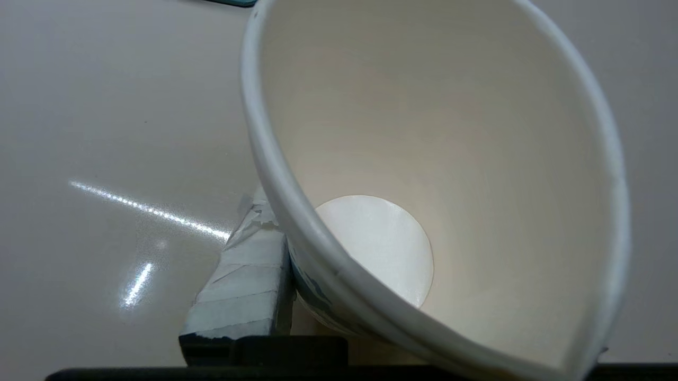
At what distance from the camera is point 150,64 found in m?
0.20

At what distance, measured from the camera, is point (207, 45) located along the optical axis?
0.21m

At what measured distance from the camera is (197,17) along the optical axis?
0.21 metres

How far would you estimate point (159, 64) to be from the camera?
20.0cm

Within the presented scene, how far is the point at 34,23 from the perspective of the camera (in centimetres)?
19.6
